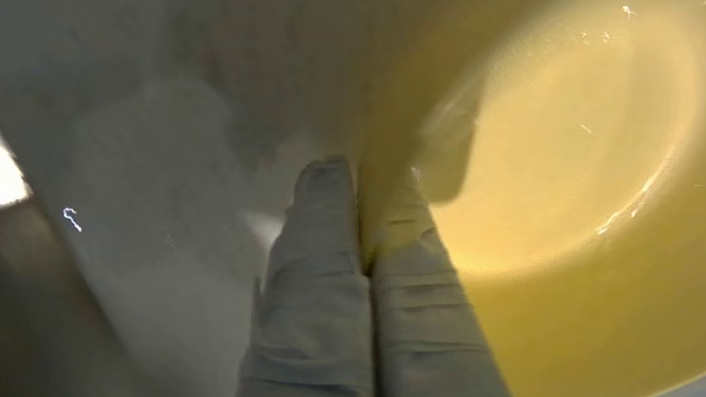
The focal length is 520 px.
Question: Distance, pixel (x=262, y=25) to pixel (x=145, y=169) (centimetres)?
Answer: approx. 4.7 centimetres

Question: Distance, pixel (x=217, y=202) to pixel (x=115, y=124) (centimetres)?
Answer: approx. 3.7 centimetres

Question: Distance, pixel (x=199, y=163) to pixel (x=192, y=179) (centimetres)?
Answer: approx. 0.5 centimetres

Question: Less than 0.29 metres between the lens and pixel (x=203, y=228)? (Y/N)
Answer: Y

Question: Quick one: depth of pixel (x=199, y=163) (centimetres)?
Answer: approx. 13.7 centimetres

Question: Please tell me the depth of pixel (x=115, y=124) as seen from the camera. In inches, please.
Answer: approx. 4.8 inches

